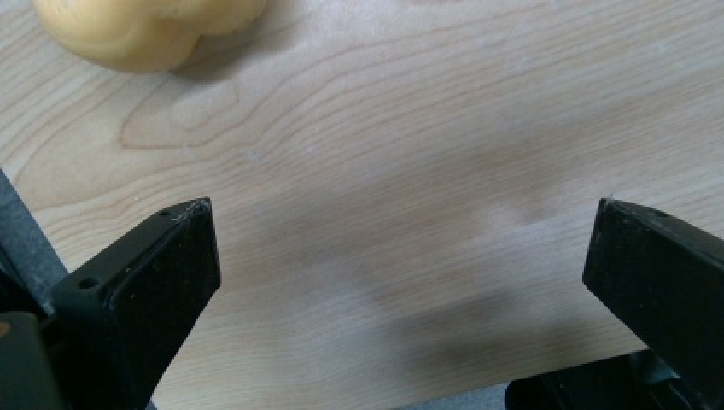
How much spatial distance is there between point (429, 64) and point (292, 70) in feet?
0.126

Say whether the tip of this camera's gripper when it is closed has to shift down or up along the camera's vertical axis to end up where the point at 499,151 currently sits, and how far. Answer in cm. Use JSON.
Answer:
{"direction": "up", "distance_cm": 1.7}

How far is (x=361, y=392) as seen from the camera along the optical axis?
137 millimetres

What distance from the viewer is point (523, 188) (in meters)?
0.108

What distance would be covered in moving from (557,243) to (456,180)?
0.036 m

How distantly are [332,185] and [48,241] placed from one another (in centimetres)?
11.9

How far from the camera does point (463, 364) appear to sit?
0.127 metres

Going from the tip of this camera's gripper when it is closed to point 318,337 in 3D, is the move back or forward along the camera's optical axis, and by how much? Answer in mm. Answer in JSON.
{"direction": "forward", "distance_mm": 20}

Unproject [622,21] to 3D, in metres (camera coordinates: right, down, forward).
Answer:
(0.066, -0.046, 0.093)

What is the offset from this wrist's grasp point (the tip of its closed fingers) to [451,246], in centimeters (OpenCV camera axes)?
(1.8, 1.1, 0.4)

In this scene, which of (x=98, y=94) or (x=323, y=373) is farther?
(x=323, y=373)

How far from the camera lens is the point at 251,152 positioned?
0.115m

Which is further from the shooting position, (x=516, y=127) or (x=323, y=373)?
(x=323, y=373)

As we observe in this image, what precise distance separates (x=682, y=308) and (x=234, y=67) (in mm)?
118

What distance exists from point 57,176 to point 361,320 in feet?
0.378

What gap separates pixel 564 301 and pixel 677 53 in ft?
0.243

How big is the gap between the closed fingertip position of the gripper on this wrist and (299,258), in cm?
3.6

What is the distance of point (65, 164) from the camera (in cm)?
12.4

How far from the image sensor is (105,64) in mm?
89

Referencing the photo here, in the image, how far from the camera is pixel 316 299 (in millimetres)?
127

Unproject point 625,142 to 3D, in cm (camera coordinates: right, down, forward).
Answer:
(7.2, -1.7, 10.1)

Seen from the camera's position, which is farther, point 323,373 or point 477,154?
point 323,373

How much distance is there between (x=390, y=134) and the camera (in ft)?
0.354

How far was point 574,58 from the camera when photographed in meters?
0.096

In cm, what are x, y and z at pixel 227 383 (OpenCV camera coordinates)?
(-5.2, 6.9, 14.4)
